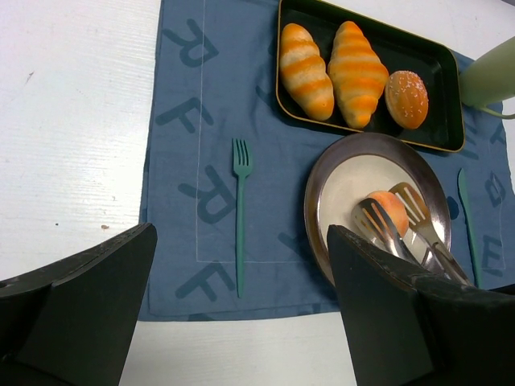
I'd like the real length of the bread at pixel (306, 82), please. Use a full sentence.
A ruler laid along the bread at pixel (306, 82) would read about 128 mm.
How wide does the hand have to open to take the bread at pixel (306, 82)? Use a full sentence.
Measured across, the bread at pixel (306, 82) comes to 55 mm.
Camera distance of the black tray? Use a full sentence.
The camera is separated from the black tray by 489 mm.
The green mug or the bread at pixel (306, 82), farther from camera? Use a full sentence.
Of the two, the green mug and the bread at pixel (306, 82), the farther is the green mug.
